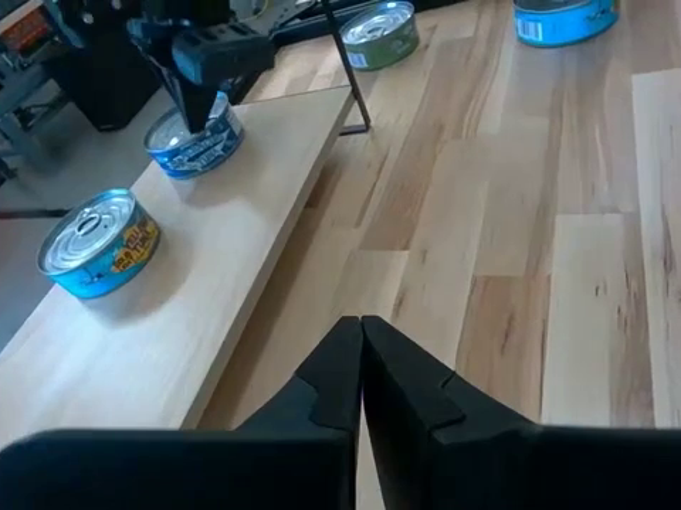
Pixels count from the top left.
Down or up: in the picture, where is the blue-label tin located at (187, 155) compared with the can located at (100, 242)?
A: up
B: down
A

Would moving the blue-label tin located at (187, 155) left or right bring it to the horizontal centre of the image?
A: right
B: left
A

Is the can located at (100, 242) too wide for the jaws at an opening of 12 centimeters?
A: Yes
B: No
B

